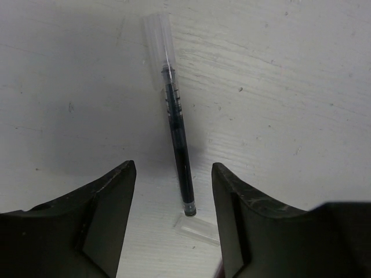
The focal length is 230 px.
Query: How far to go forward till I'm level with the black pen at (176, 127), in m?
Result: Roughly 0.02 m
